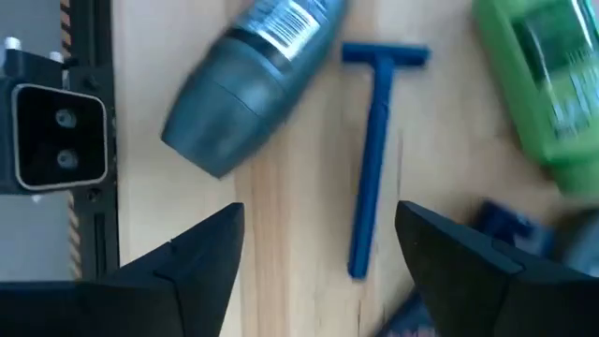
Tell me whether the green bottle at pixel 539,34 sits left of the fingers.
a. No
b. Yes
a
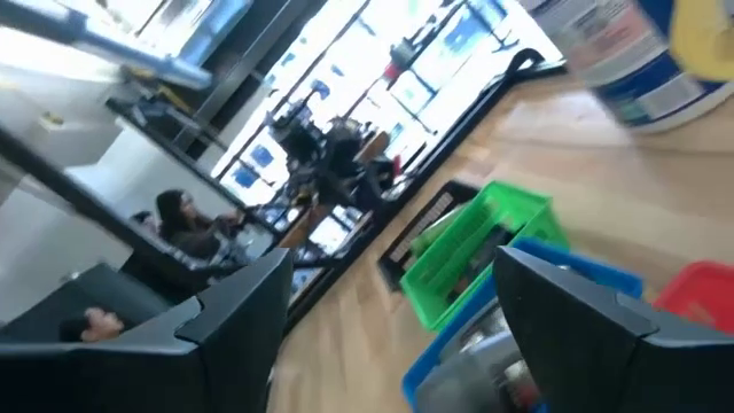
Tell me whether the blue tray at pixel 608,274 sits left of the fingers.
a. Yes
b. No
b
